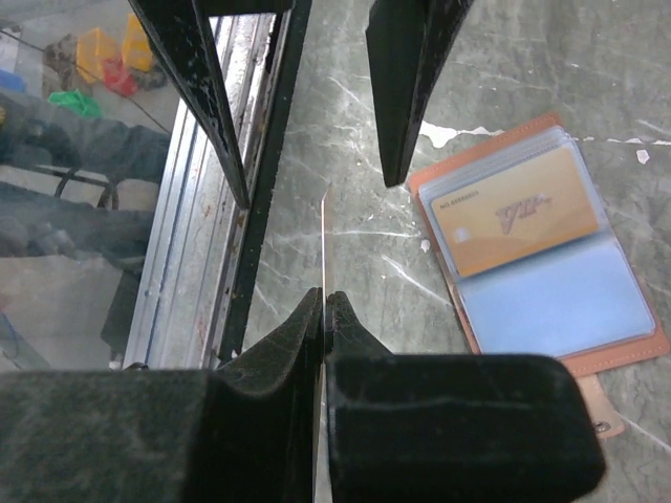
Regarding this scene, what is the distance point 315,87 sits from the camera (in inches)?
13.41

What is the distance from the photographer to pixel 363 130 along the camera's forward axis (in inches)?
12.61

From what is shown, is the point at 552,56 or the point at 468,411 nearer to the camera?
the point at 468,411

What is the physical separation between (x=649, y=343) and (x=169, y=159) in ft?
1.310

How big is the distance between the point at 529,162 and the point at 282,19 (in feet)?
0.829

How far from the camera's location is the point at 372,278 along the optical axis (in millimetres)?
305

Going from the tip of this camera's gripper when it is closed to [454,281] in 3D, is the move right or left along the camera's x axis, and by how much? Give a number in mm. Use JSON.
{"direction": "right", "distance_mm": 76}

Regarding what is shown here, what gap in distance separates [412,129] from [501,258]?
0.435ft

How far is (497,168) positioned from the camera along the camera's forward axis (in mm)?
256

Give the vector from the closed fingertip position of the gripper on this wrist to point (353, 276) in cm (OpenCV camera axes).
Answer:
(1.1, 0.4, 16.1)

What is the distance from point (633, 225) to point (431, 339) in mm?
143

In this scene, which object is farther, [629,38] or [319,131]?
[319,131]

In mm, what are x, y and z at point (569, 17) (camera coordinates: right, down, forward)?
(151, -154, 272)

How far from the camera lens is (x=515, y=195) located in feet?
0.827

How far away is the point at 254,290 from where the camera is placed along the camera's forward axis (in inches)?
13.47

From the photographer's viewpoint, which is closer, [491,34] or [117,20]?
[491,34]

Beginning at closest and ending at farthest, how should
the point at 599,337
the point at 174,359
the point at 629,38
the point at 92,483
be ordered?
the point at 92,483 < the point at 599,337 < the point at 629,38 < the point at 174,359

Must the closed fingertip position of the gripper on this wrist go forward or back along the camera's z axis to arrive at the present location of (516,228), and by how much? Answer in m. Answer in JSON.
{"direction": "forward", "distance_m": 0.105}

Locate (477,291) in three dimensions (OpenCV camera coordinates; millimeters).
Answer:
(86, 28, 264)

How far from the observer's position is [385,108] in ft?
0.546

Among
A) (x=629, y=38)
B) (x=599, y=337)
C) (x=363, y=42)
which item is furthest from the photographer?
(x=363, y=42)

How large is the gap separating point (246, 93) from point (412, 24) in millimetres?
261

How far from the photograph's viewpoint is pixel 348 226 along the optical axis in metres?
0.316

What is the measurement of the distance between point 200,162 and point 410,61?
0.279m

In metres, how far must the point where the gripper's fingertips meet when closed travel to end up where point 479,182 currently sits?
0.151

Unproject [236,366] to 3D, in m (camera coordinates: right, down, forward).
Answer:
(-0.021, 0.023, 0.082)

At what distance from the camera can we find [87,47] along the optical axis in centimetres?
47.8
